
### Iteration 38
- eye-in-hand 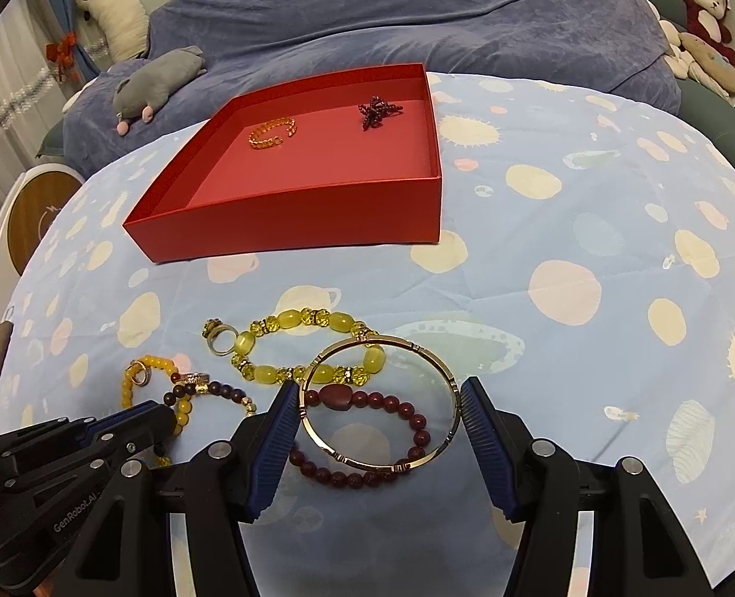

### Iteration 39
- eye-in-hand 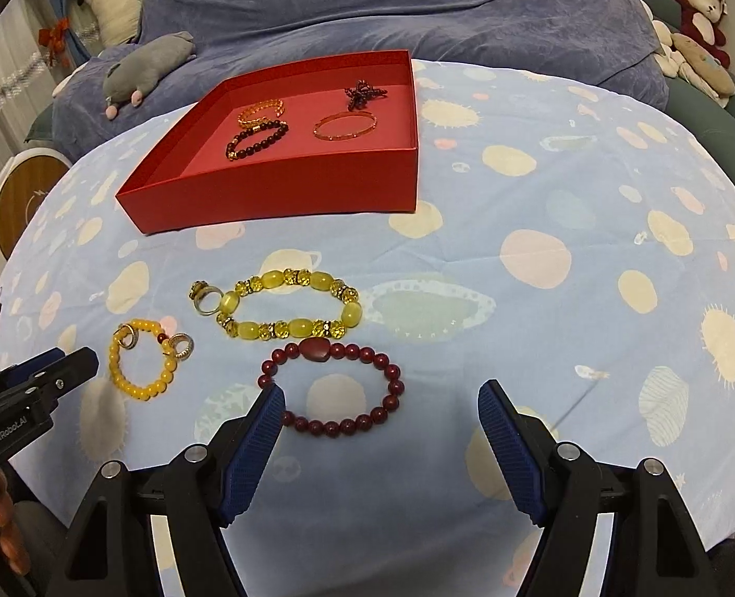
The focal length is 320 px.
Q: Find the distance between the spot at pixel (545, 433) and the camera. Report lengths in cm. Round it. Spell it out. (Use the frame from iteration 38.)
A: twelve centimetres
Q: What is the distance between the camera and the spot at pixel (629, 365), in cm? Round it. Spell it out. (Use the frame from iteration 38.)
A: thirteen centimetres
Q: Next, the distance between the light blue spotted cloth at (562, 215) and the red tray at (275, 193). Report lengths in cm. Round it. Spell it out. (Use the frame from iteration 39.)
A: twenty centimetres
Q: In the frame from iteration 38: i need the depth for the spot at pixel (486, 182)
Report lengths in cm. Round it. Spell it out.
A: twenty-two centimetres
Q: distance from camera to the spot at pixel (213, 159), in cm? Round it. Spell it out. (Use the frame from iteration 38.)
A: thirty-one centimetres
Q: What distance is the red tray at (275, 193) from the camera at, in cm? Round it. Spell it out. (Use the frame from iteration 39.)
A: twenty centimetres
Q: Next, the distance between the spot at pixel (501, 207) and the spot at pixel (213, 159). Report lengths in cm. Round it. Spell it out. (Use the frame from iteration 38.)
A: thirty centimetres
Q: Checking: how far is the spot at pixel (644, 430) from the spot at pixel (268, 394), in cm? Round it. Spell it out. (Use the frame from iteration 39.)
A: eighteen centimetres
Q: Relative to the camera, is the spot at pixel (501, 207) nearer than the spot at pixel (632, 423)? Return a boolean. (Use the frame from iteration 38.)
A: false
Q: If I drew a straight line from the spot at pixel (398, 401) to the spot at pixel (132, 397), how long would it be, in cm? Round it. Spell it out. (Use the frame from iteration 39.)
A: seventeen centimetres
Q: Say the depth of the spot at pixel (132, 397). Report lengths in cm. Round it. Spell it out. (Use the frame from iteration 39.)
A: sixteen centimetres
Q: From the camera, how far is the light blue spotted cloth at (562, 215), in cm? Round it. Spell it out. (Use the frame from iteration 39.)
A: nineteen centimetres
